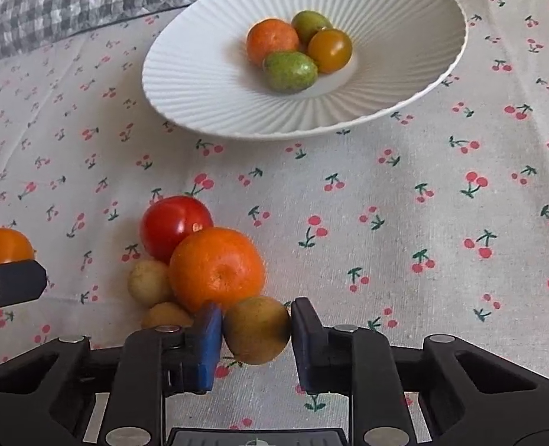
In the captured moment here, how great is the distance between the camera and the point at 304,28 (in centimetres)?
28.6

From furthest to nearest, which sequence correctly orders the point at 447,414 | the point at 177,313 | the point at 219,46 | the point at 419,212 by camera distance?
the point at 219,46, the point at 419,212, the point at 177,313, the point at 447,414

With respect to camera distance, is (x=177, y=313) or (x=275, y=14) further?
(x=275, y=14)

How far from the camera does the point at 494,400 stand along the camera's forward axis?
0.208 feet

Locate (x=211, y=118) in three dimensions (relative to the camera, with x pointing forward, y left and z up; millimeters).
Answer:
(237, 34, 58)

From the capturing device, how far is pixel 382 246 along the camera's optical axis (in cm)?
20.6

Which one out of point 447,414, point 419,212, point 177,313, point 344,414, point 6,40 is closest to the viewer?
point 447,414

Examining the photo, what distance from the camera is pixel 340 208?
8.87 inches

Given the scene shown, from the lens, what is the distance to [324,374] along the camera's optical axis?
0.095 meters

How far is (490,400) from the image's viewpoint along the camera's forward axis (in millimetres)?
64

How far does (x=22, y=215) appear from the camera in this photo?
287 mm

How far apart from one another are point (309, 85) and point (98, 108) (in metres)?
0.181

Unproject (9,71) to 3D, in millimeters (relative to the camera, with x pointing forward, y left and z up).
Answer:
(448, 324, 183)

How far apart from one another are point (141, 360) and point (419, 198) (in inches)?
6.74

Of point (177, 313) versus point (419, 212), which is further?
point (419, 212)

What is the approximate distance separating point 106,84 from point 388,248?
0.287 metres

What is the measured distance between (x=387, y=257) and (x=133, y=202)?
153 millimetres

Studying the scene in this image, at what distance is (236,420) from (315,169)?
0.139 meters

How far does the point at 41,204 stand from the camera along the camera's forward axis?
288 mm

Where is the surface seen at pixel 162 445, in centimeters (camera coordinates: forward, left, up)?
(5.9, 1.7, -3.4)

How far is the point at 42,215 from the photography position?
0.280m

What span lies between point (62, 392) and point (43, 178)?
28.3 cm

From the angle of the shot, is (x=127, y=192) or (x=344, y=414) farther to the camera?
(x=127, y=192)
